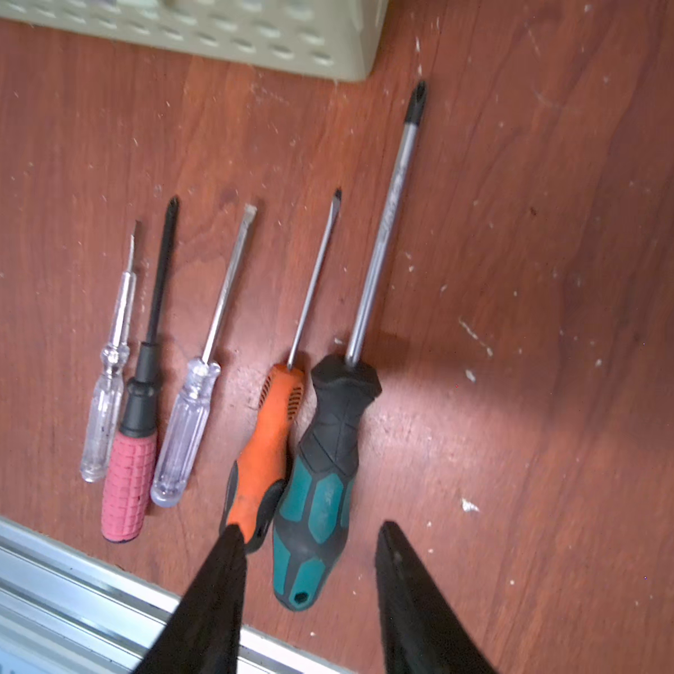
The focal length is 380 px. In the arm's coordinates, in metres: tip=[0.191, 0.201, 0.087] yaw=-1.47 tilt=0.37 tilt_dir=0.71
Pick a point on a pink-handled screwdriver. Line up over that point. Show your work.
Pink-handled screwdriver: pixel (132, 461)
Spot straight below the gripper: (353, 443)
Gap right in the image ~ -0.109 m
Gap up in the image ~ -0.023 m
Image right, in the arm's axes = (cos(yaw), sin(yaw)) = (cos(-1.47), sin(-1.47)) = (0.101, -0.995)
Image up, in the arm's axes = (-sin(yaw), cos(yaw)) = (0.995, 0.101)
Move = gap right * image right + gap up * image up = -0.109 * (0.101, -0.995) + (-0.023) * (0.995, 0.101) = (-0.034, 0.106) m
New position = tip + move = (0.191, 0.201) + (-0.034, 0.106) = (0.157, 0.307) m
Length of the move = sqrt((-0.034)**2 + 0.106**2) = 0.111 m
Lined up already (within 0.02 m)? 0.111 >= 0.02, so no
